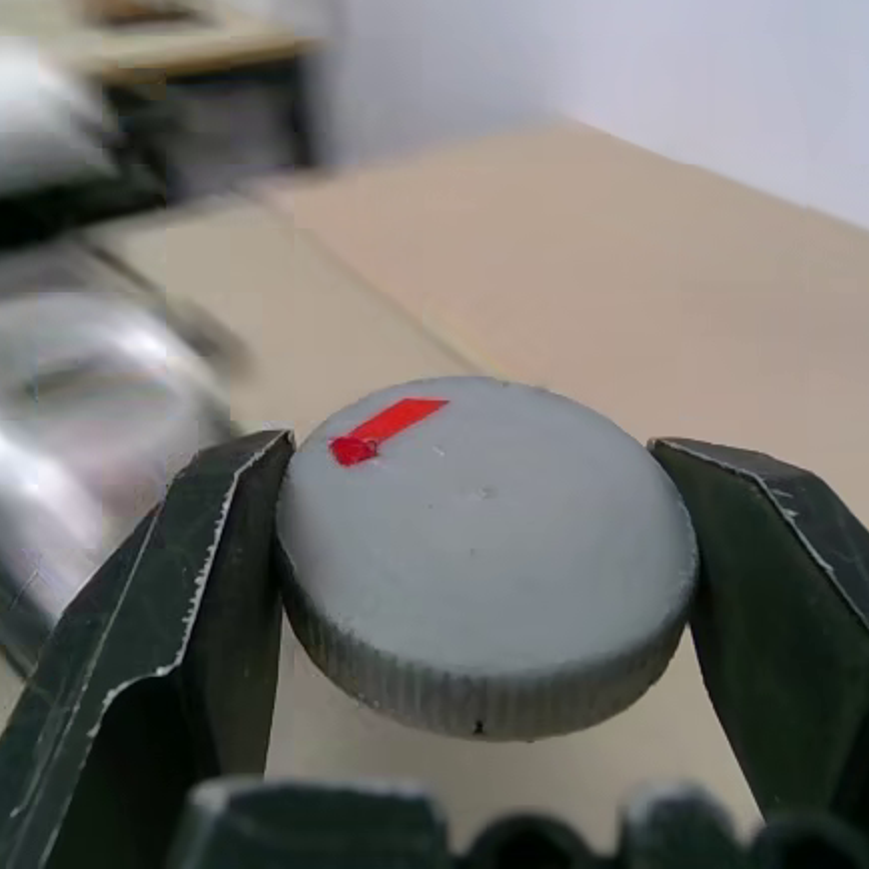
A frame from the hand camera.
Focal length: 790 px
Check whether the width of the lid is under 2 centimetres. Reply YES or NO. NO
